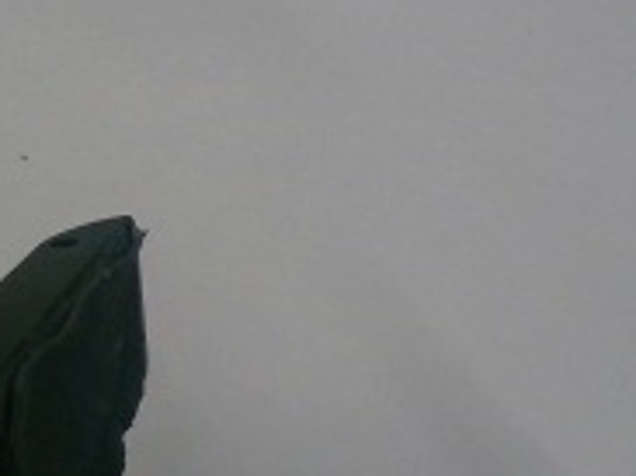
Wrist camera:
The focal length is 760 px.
The surface at (613, 422) lies at roughly 19 centimeters from the camera.
The surface at (634, 290) lies at roughly 23 centimeters from the camera.
The surface at (401, 262) lies at roughly 21 centimeters from the camera.
The surface at (460, 130) lies at roughly 26 centimeters from the camera.
The surface at (231, 161) lies at roughly 22 centimeters from the camera.
The surface at (422, 258) lies at roughly 22 centimeters from the camera.
